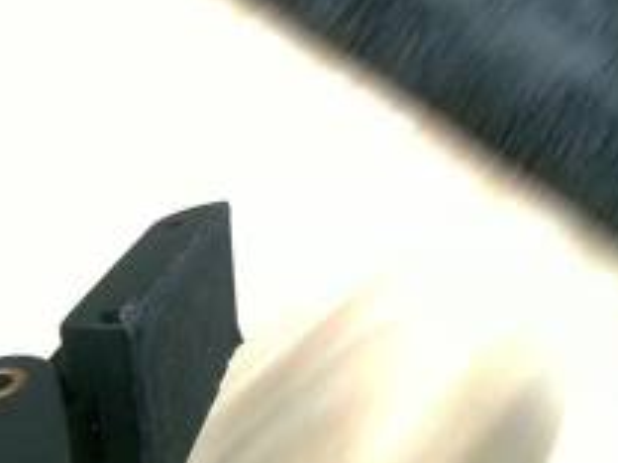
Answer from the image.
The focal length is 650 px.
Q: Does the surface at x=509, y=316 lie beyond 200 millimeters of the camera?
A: No
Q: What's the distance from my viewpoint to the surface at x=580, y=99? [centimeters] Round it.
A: The camera is 14 centimeters from the surface at x=580, y=99.
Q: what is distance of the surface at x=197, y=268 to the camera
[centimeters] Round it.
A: About 8 centimeters.
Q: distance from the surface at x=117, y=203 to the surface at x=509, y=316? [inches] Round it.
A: Best guess: 3 inches.
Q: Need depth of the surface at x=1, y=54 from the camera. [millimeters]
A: Its depth is about 158 millimeters.
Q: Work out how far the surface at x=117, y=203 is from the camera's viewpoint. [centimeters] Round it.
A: That's 14 centimeters.
